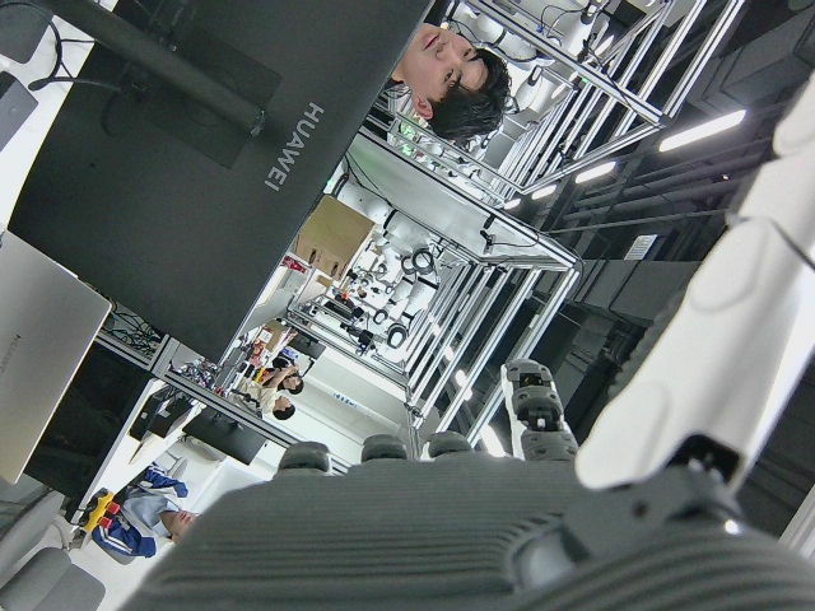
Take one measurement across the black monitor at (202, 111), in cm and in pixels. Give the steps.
True size: about 31.5 cm
Endpoints: (98, 50), (324, 183)
Apparent size = sqrt((324 - 98)^2 + (183 - 50)^2) = 262 px
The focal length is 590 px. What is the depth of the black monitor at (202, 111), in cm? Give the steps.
Distance = focal length * true size / apparent size = 590 * 31.5 / 262 = 70.9 cm
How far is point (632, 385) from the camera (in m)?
0.10
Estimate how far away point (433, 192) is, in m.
2.39
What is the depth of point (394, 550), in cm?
9.5
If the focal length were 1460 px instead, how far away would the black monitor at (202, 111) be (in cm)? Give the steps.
Distance = focal length * true size / apparent size = 1460 * 31.5 / 262 = 175.5 cm
